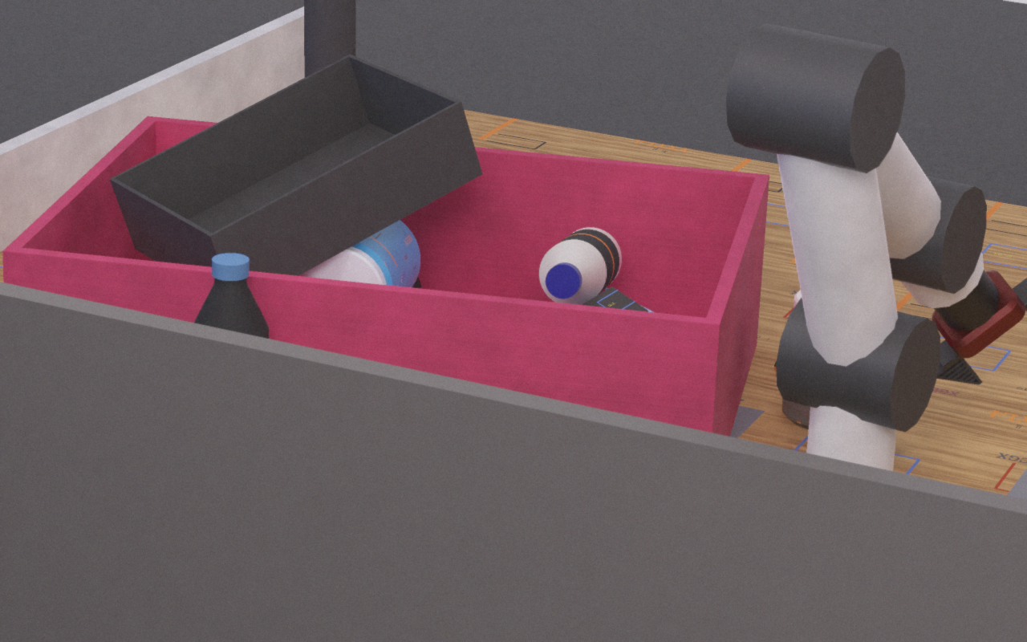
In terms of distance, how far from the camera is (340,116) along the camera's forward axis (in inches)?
102.97

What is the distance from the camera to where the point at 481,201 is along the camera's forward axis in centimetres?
269.2

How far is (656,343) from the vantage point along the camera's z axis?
7.516ft

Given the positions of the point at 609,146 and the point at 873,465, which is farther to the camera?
the point at 609,146

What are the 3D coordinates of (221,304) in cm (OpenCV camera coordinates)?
(-23.5, -1.3, 229.2)

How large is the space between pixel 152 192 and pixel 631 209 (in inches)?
17.82

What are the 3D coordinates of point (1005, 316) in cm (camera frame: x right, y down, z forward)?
(41.0, -0.4, 237.0)

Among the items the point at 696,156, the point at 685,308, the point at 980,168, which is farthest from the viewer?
the point at 980,168

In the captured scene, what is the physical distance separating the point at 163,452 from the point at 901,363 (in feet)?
1.86

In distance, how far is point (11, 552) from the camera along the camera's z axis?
6.449 feet

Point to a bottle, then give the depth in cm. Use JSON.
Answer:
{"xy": [580, 266], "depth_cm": 245.7}

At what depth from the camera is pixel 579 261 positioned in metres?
2.46

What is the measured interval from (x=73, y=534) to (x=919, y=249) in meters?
0.72

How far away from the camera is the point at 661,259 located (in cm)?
267.9

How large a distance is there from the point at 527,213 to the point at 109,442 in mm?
857

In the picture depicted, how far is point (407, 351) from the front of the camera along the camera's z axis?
233.4 centimetres

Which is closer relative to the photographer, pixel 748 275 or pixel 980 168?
pixel 748 275

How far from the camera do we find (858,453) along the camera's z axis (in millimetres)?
2150
